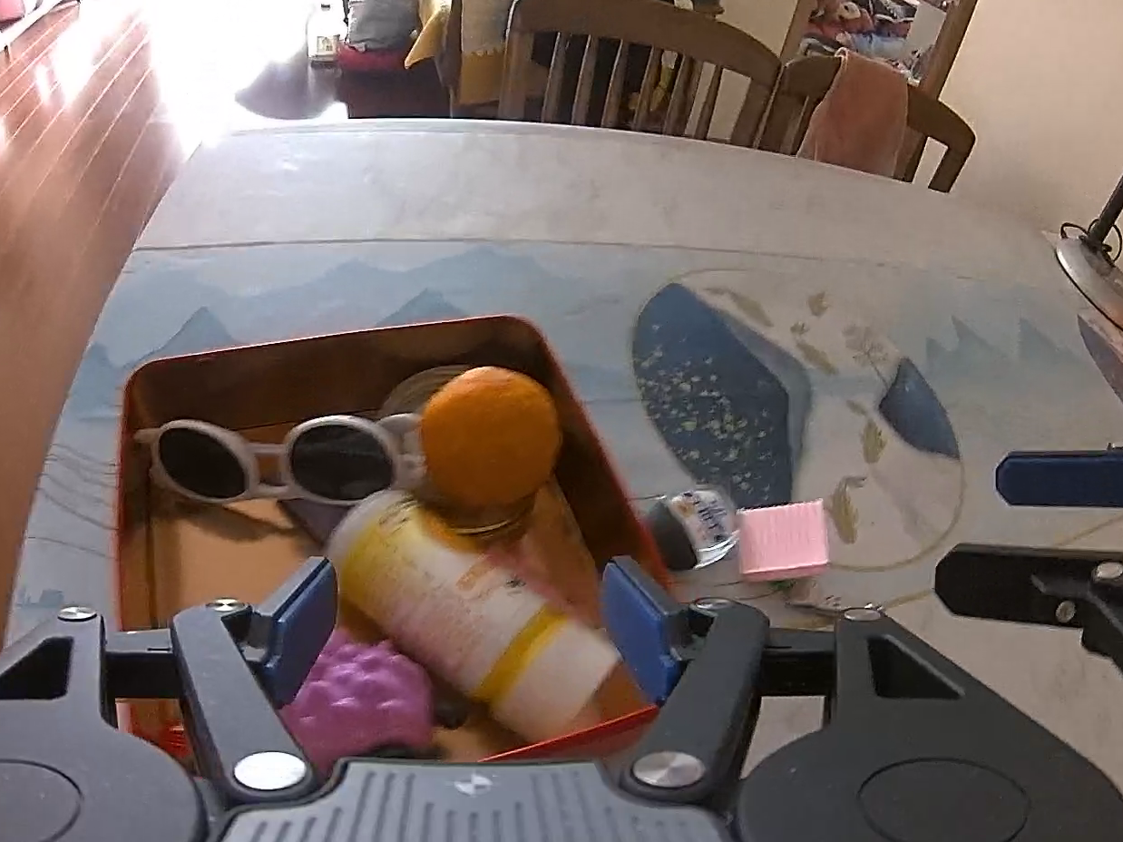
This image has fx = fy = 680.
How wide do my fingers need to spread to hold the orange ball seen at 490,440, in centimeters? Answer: About 5.2 cm.
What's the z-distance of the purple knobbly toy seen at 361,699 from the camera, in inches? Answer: About 7.6 in.
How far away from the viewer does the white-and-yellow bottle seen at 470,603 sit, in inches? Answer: About 8.6 in.
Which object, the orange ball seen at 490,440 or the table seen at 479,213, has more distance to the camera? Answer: The table.
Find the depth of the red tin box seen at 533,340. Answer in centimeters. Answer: About 29.9 cm.
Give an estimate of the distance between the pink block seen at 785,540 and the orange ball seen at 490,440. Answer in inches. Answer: About 6.2 in.
